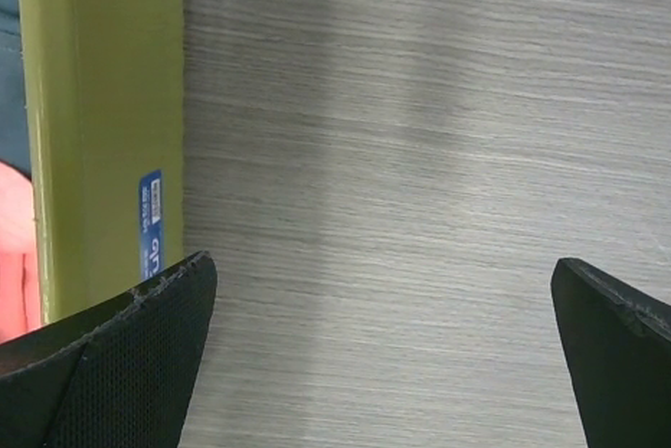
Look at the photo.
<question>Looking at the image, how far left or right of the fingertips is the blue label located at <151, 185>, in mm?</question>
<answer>left by 99 millimeters</answer>
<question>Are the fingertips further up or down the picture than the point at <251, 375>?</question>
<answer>up</answer>
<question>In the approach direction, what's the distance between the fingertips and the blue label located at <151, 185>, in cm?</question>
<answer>7.2 centimeters</answer>
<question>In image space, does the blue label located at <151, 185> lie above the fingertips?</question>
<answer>yes</answer>
